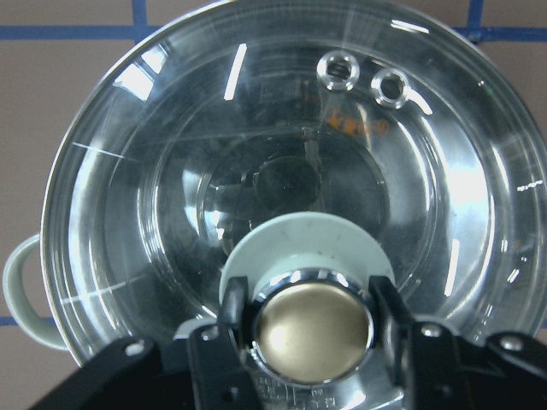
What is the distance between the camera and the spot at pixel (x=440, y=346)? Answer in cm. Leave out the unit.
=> 10
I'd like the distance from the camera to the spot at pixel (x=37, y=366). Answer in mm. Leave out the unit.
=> 361
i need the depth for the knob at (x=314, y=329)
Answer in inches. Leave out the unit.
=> 5
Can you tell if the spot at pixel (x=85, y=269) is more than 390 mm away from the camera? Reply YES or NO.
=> NO.
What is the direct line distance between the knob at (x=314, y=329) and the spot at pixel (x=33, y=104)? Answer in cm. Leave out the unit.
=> 29
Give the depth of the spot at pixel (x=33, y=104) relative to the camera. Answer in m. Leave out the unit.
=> 0.30
